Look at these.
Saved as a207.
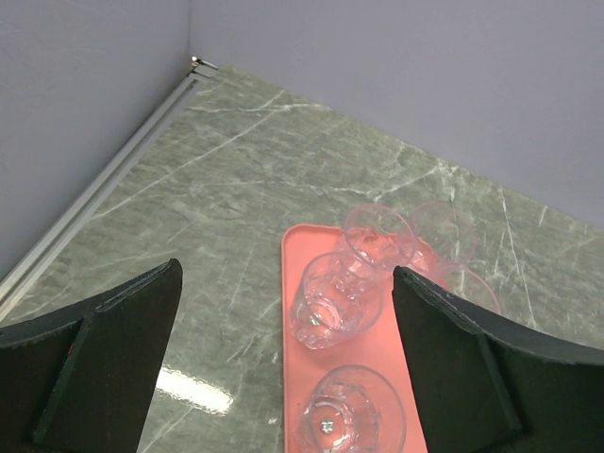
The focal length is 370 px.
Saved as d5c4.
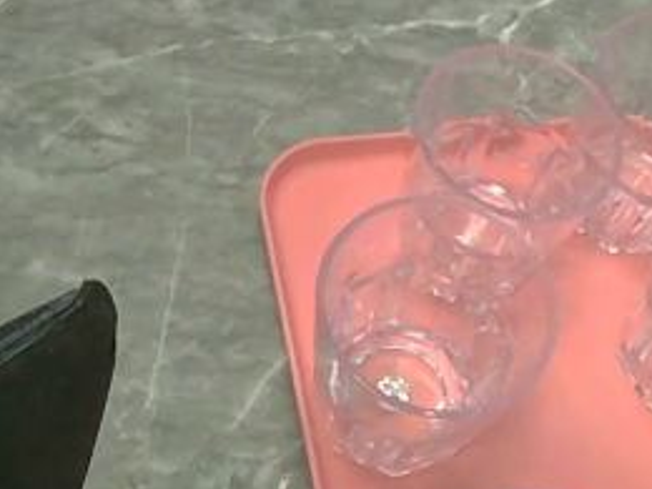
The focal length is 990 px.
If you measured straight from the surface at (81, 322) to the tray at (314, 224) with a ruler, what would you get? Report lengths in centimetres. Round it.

31 cm

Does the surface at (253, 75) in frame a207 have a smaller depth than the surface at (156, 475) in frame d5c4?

no

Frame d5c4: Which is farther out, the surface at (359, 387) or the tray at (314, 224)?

the tray at (314, 224)

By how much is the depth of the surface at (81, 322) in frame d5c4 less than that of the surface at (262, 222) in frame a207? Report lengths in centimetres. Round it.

34 cm

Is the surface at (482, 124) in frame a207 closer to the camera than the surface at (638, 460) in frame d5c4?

no

